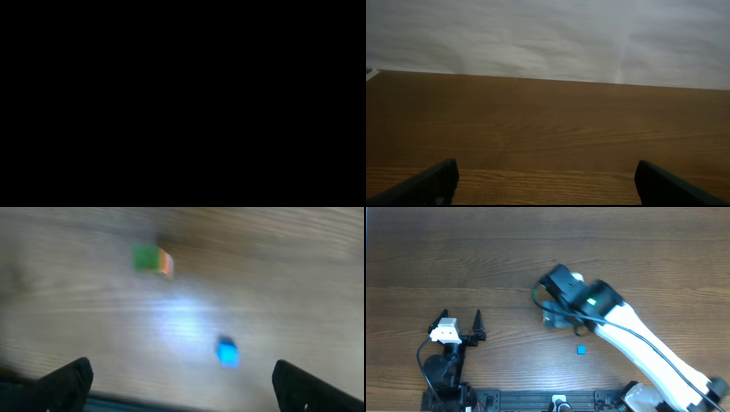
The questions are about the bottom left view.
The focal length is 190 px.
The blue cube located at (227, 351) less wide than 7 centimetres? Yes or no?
yes
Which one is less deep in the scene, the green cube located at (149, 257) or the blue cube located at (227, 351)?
the green cube
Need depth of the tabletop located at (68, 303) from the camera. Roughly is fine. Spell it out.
thirty-one centimetres
